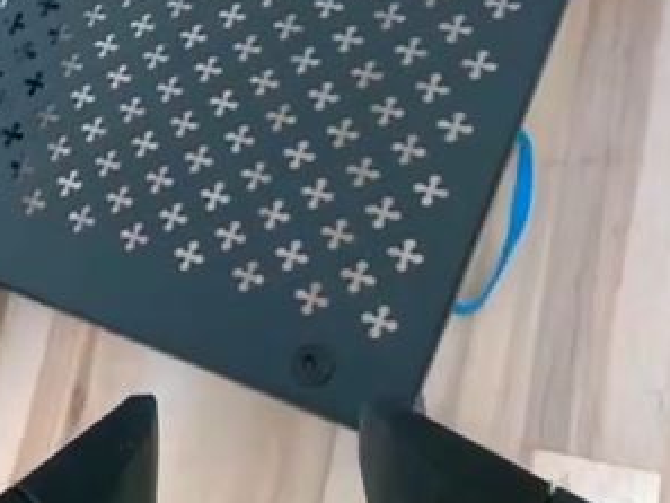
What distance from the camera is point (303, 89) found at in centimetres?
18.5

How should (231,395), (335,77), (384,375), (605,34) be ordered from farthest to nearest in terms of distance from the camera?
1. (605,34)
2. (231,395)
3. (335,77)
4. (384,375)

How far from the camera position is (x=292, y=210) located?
17.5cm

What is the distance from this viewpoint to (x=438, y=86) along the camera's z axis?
0.590 ft

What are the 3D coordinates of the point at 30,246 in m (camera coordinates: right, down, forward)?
(-0.080, -0.002, 0.182)

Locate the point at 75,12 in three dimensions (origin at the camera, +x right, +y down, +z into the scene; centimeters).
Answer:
(-7.3, -6.8, 20.2)

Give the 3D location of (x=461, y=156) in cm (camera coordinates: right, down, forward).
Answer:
(2.7, -2.1, 17.4)

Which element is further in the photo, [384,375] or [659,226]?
[659,226]

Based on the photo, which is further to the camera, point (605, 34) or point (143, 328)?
point (605, 34)

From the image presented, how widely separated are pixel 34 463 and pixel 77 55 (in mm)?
193

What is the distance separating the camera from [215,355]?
0.547 ft

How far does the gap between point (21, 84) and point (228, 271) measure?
86mm

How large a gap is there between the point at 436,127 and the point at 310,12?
0.150 ft

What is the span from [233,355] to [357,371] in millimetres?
28

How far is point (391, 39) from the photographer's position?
0.19m

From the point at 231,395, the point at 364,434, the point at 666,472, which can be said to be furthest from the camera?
the point at 231,395

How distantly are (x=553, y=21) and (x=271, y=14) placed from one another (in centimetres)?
6.7

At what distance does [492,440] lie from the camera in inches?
11.20

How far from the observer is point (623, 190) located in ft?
1.01

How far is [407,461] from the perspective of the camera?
0.09 m

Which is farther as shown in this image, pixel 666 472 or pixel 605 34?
pixel 605 34

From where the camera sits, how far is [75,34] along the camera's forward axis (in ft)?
0.66

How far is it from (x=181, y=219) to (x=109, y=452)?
104 mm
